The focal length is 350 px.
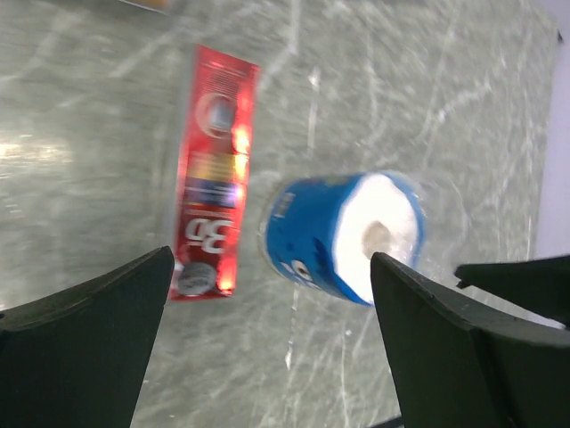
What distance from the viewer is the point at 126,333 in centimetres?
10.8

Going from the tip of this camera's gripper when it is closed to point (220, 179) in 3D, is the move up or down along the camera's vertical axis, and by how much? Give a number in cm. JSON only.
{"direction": "up", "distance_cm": 4.7}

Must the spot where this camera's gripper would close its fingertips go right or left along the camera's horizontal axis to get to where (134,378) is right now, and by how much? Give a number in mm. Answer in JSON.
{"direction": "left", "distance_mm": 43}

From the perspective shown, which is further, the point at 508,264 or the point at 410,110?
the point at 410,110

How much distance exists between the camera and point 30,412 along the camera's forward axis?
2.80 inches

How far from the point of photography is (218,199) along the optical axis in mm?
280

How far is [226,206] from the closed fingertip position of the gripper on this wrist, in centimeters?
14.3

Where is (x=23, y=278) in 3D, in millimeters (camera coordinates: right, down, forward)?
(-184, 44, 244)

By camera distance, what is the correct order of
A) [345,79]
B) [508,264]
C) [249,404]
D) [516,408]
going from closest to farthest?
1. [516,408]
2. [508,264]
3. [249,404]
4. [345,79]

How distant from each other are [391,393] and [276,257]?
294 millimetres

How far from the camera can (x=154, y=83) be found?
0.283m

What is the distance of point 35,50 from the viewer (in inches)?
9.41

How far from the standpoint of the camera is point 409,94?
0.458 m

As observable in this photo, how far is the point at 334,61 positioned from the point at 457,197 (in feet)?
0.970

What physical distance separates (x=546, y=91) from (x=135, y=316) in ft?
2.815

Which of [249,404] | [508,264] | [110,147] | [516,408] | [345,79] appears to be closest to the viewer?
[516,408]

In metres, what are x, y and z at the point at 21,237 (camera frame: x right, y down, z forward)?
(-0.184, 0.015, 0.242)

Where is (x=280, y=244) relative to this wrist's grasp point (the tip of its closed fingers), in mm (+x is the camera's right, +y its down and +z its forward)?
(3, 8, 172)

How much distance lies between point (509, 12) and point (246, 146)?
58.8cm

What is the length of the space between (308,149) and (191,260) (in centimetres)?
17.7

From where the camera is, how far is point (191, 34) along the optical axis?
0.975 feet

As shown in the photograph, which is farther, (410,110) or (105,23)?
(410,110)

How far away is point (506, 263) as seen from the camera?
249 millimetres

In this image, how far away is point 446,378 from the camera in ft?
0.258

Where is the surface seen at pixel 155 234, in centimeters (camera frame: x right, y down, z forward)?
(-10.8, 1.6, 29.1)

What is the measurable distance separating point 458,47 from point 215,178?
0.449 meters
